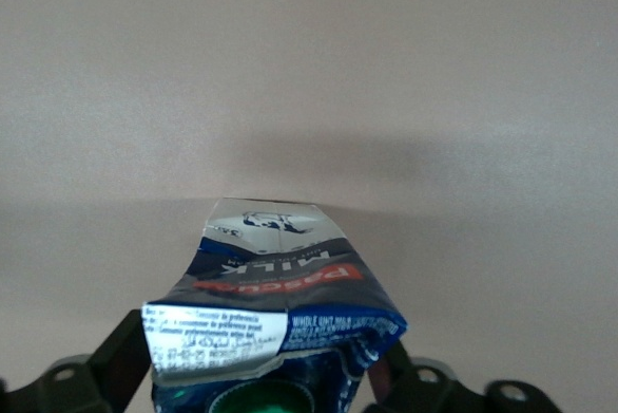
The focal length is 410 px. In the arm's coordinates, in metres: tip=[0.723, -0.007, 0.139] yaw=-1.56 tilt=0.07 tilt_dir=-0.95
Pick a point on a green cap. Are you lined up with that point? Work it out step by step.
Green cap: pixel (261, 408)
Going straight down, the gripper lands at: (258, 341)
Gap right in the picture: about 0.001 m
Gap up in the picture: about 0.005 m, after correcting for the viewing angle (in raw pixels, the point is below the landing spot)
Picture right, in the arm's axes = (cos(yaw), sin(yaw)) = (cos(-1.56), sin(-1.56)) = (0.011, -1.000)
Picture up, in the arm's axes = (-sin(yaw), cos(yaw)) = (1.000, 0.011)
Move = gap right * picture right + gap up * picture up = 0.001 * (0.011, -1.000) + 0.005 * (1.000, 0.011) = (0.005, -0.001) m
Target = tip + move = (0.723, -0.007) + (0.005, -0.001) = (0.728, -0.008) m
Length of the move = sqrt(0.005^2 + (-0.001)^2) = 0.005 m
Lined up (within 0.02 m)? 0.005 < 0.02, so yes
